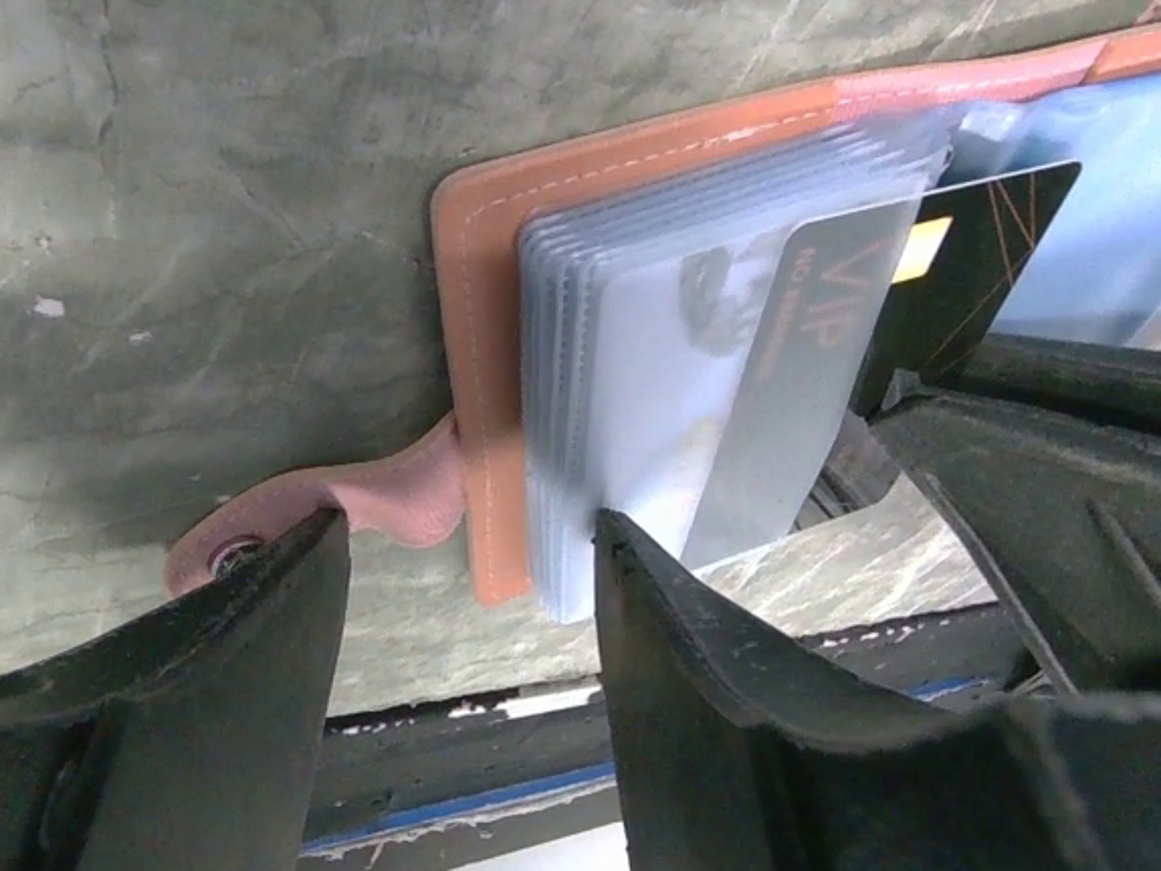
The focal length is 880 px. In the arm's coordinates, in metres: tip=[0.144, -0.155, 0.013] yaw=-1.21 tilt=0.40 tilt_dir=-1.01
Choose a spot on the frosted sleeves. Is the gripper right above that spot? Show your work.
Frosted sleeves: at (616, 336)
Spot straight below the gripper: (458, 510)
Gap right in the picture ≈ 0.018 m
Gap up in the picture ≈ 0.045 m
Picture right, in the arm's axes = (cos(yaw), sin(yaw)) = (cos(-1.21), sin(-1.21)) = (0.353, -0.936)
Picture up, in the arm's axes = (-sin(yaw), cos(yaw)) = (0.936, 0.353)
Move = gap right × picture right + gap up × picture up = 0.018 × (0.353, -0.936) + 0.045 × (0.936, 0.353) = (0.048, -0.001) m
Target = tip + move = (0.144, -0.155) + (0.048, -0.001) = (0.192, -0.156) m
Length of the move = √(0.048² + (-0.001)²) = 0.048 m
Lined up (within 0.02 m)? 0.048 ≥ 0.02, so no
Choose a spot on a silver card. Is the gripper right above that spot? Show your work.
Silver card: at (808, 336)
Spot straight below the gripper: (458, 510)
Gap right in the picture ≈ 0.052 m
Gap up in the picture ≈ 0.034 m
Picture right, in the arm's axes = (cos(yaw), sin(yaw)) = (cos(-1.21), sin(-1.21)) = (0.353, -0.936)
Picture up, in the arm's axes = (-sin(yaw), cos(yaw)) = (0.936, 0.353)
Move = gap right × picture right + gap up × picture up = 0.052 × (0.353, -0.936) + 0.034 × (0.936, 0.353) = (0.050, -0.037) m
Target = tip + move = (0.144, -0.155) + (0.050, -0.037) = (0.194, -0.192) m
Length of the move = √(0.050² + (-0.037)²) = 0.062 m
Lined up (within 0.02 m)? 0.062 ≥ 0.02, so no
